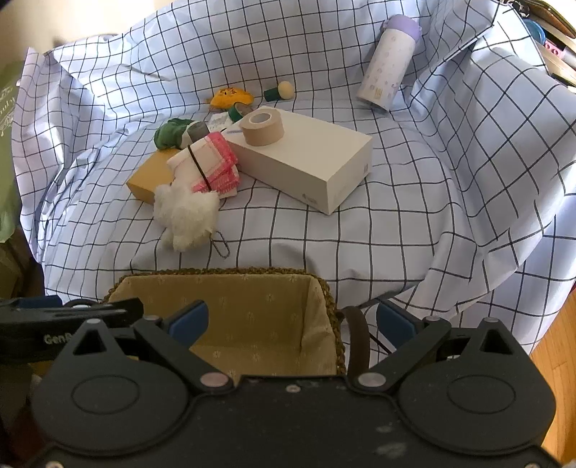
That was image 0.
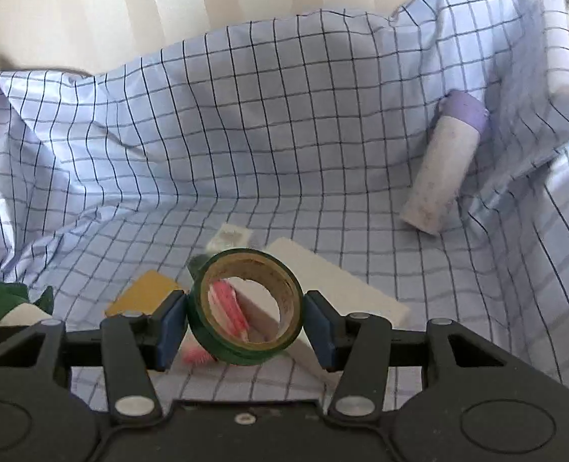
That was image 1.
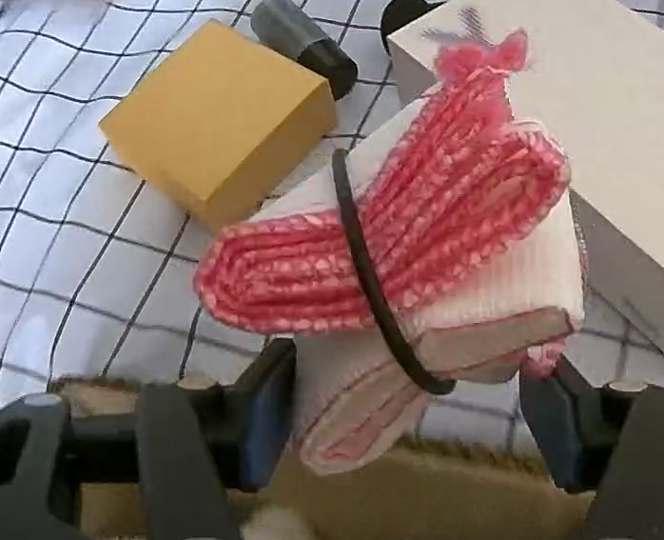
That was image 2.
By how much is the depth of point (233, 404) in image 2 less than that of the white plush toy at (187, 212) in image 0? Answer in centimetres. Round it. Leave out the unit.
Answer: 14
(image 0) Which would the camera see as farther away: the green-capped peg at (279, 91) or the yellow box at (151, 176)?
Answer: green-capped peg
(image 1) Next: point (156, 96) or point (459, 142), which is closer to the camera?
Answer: point (459, 142)
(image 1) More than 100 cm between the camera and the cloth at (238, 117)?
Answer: Nope.
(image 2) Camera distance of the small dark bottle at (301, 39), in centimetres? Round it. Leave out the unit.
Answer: 33
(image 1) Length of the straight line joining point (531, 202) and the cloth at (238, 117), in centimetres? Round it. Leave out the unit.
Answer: 41
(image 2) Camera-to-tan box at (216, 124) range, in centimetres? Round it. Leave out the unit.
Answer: 31
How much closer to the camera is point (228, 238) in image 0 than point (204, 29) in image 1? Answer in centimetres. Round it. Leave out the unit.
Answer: 23
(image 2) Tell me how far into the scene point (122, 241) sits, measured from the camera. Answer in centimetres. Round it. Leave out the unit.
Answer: 33
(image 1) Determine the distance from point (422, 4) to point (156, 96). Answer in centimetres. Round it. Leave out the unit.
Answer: 41
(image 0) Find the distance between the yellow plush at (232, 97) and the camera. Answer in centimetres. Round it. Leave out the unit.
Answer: 42
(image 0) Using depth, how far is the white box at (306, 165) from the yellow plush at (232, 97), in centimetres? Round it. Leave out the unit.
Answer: 27
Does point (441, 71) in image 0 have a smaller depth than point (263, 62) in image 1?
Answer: Yep.
